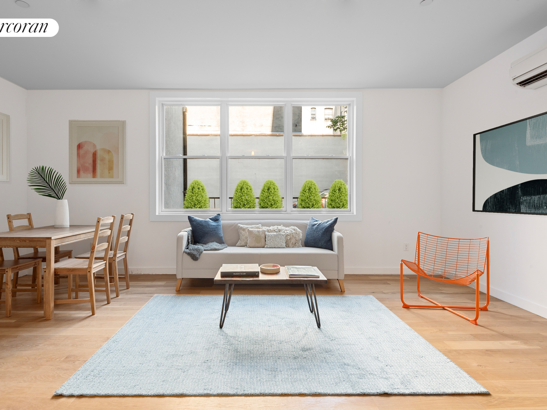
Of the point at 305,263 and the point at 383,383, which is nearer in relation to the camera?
the point at 383,383

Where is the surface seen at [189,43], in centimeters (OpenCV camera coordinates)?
(-85, -163, 350)

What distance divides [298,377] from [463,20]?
3.23 m

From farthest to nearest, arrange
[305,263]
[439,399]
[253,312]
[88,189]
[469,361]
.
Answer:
[88,189] > [305,263] > [253,312] > [469,361] > [439,399]

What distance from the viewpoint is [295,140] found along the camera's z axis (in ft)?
17.3

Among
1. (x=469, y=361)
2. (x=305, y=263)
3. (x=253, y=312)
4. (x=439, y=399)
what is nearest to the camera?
(x=439, y=399)

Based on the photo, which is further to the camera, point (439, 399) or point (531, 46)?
point (531, 46)

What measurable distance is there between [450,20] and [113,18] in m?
2.94

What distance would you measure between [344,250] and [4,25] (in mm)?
4210

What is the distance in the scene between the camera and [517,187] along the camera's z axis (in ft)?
11.8

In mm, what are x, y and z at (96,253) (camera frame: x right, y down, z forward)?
(-1992, 547, 3866)

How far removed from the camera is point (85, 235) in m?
3.67

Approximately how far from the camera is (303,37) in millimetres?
3403

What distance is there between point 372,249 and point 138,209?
3.42m

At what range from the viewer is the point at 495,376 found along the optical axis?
2.19 m

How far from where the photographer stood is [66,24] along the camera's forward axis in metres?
3.08

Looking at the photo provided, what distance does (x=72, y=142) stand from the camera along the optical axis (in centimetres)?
491

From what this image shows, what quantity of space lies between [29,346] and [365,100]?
15.6 feet

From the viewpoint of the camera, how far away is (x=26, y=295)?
12.6 feet

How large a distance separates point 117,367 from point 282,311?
5.22ft

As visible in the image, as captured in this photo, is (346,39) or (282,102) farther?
(282,102)

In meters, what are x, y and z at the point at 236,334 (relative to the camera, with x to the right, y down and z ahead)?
(-0.29, 1.03, 2.75)

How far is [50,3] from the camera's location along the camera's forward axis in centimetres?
275
